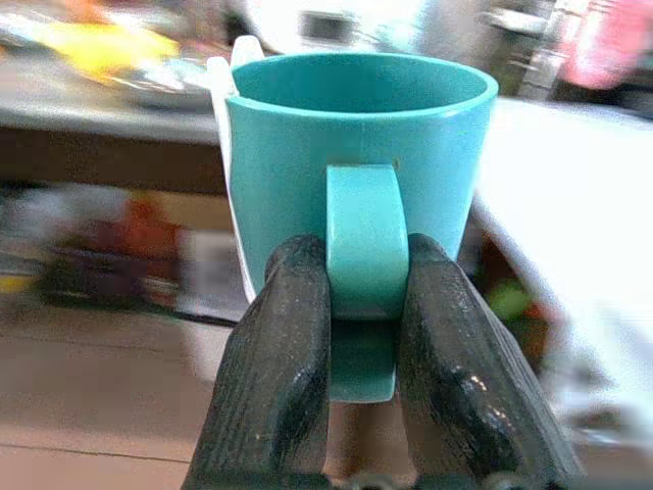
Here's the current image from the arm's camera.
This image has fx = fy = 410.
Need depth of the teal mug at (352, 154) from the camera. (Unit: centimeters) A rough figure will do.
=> 9 centimeters
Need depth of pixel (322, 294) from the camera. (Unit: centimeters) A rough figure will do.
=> 7 centimeters
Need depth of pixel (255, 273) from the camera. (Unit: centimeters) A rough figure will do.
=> 12 centimeters
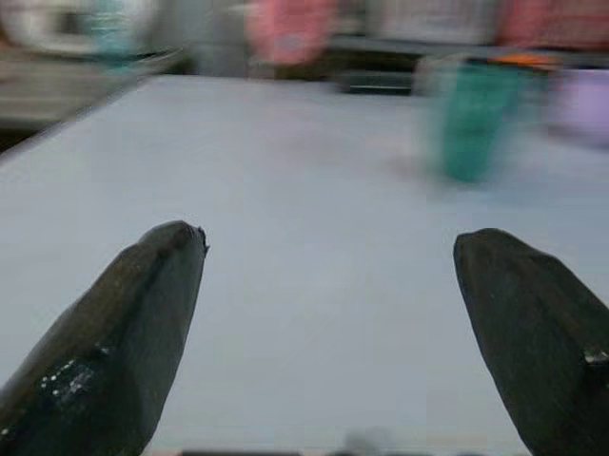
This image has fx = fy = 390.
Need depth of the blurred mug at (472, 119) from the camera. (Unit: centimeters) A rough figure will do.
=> 30 centimeters
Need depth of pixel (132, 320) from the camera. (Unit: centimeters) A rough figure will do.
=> 6 centimeters
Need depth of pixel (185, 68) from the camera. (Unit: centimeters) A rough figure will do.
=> 88 centimeters
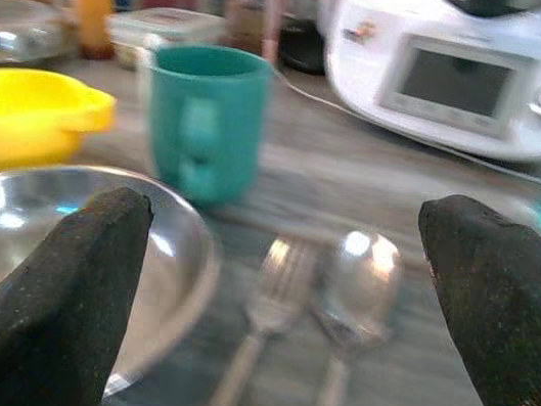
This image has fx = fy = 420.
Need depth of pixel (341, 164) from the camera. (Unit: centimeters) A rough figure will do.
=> 37 centimeters
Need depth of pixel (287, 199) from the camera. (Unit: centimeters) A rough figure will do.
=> 31 centimeters
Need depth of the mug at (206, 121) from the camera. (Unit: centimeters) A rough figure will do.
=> 22 centimeters
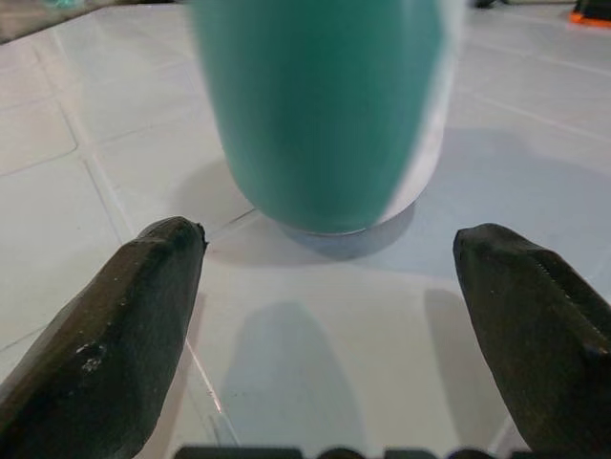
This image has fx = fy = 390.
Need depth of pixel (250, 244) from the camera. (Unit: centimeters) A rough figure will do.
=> 14 centimeters
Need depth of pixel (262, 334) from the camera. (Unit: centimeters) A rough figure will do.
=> 11 centimeters
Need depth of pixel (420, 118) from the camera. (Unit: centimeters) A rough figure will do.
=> 10 centimeters
